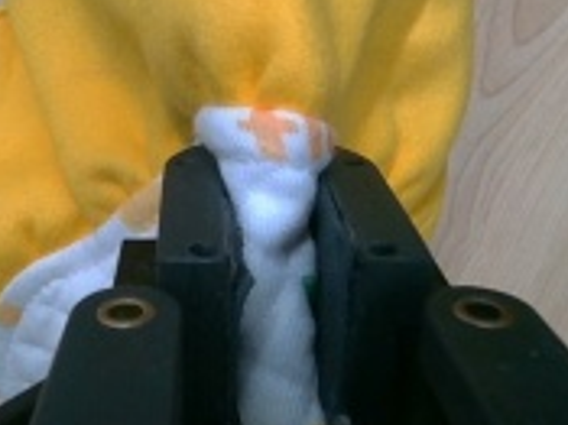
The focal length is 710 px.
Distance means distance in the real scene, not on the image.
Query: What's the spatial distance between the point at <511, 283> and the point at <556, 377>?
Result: ~0.205 meters
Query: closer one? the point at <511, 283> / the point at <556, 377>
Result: The point at <556, 377>
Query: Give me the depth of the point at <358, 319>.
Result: ~0.080 meters
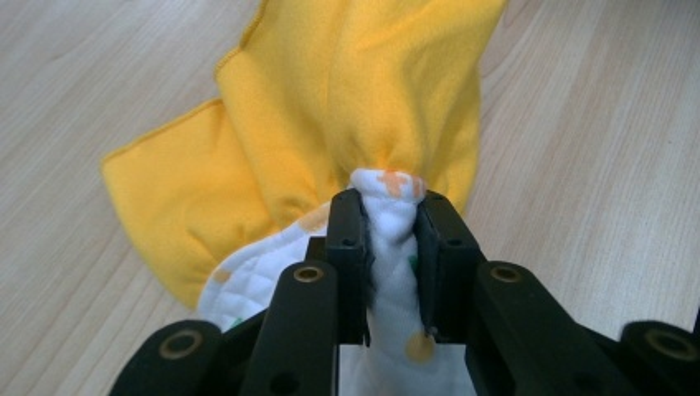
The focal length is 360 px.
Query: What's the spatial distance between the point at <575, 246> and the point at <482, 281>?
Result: ~0.128 meters
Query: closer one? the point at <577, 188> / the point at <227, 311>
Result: The point at <227, 311>
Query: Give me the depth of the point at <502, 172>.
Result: ~0.181 meters
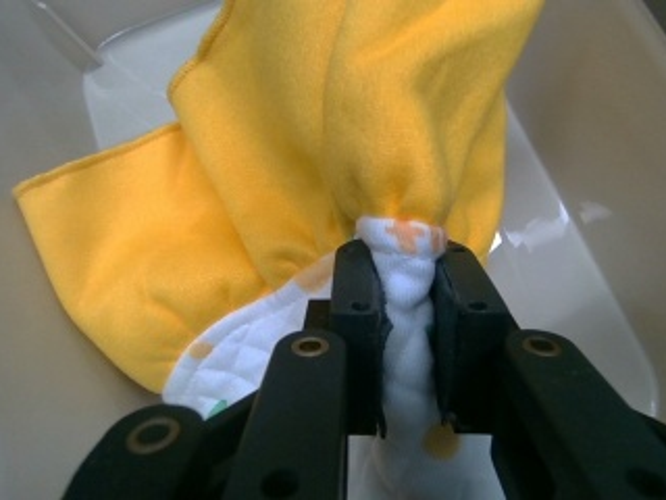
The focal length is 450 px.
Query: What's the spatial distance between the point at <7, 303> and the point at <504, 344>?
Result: ~0.126 meters
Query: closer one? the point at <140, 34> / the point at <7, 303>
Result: The point at <7, 303>
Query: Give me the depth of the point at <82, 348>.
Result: ~0.138 meters
